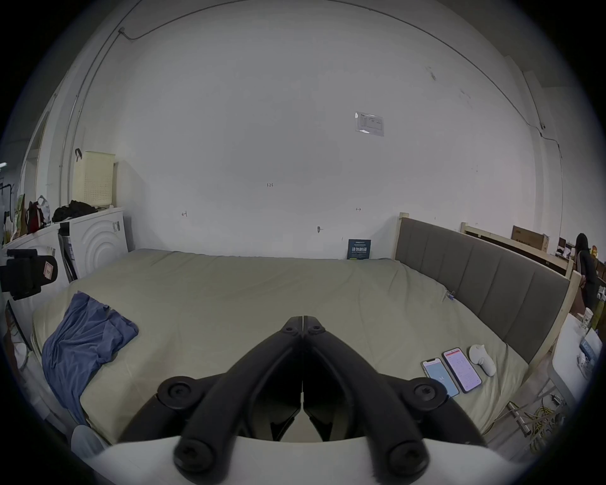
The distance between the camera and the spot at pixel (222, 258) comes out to 104 cm.
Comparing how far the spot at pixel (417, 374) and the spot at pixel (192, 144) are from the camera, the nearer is the spot at pixel (417, 374).
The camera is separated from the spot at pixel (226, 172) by 108 cm.
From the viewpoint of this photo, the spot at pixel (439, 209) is 124 cm away.
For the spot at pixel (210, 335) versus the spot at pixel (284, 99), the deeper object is the spot at pixel (284, 99).
